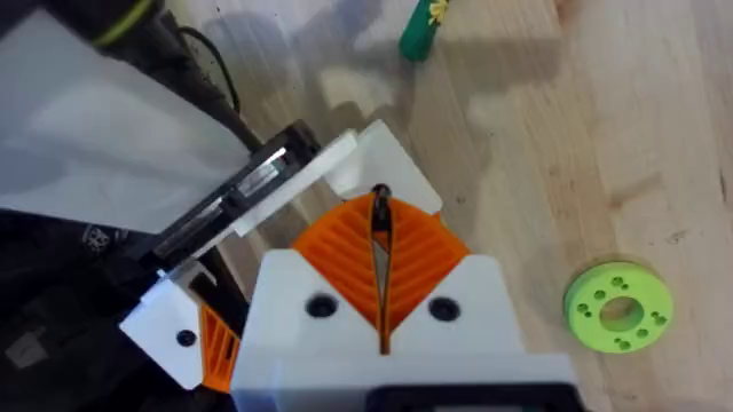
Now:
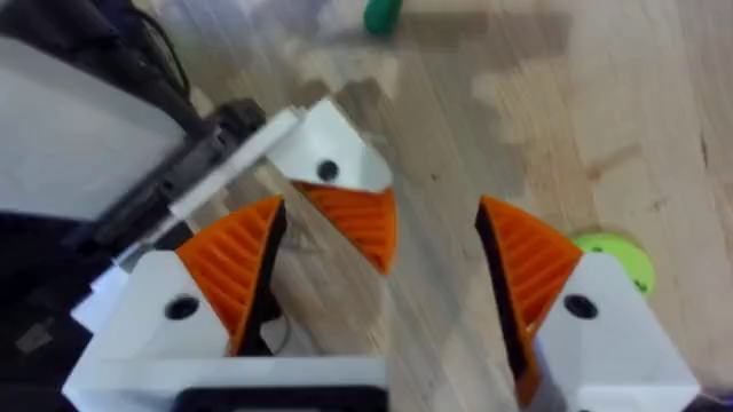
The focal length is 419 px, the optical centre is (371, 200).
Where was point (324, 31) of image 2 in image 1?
[360, 56]
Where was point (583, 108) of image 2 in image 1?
[606, 139]
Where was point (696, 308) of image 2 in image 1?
[714, 341]
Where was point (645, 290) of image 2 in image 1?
[663, 322]
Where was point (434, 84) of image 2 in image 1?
[463, 110]
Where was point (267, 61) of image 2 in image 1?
[302, 82]
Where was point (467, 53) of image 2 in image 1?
[497, 82]
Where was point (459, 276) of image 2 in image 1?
hidden
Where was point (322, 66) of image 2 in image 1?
[356, 90]
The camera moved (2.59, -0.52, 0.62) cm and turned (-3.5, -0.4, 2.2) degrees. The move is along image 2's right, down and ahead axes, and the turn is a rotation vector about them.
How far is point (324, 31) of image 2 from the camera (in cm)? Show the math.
Same point in image 1: (360, 56)
Lens distortion: small
Corrected for the turn = (360, 56) rotated by (3.5, 0.4, -2.2) degrees = (357, 27)
Parallax in x = 357 − 324 = 33 px
Pixels from centre = 357 − 371 = -14 px
Depth = (focal length × move right − pixels from centre × move ahead) / parallax = (419 × 2.59 − (-14) × 0.62) / 33 = (1085.21 − (-8.68)) / 33 = 1093.89 / 33 = 33.1 cm
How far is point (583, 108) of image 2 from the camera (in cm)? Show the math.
Same point in image 1: (606, 139)
Lens distortion: small
Corrected for the turn = (606, 139) rotated by (3.5, 0.4, -2.2) degrees = (610, 103)
Parallax in x = 610 − 583 = 27 px
Pixels from centre = 610 − 371 = 239 px
Depth = (focal length × move right − pixels from centre × move ahead) / parallax = (419 × 2.59 − 239 × 0.62) / 27 = (1085.21 − 148.18) / 27 = 937.03 / 27 = 34.7 cm
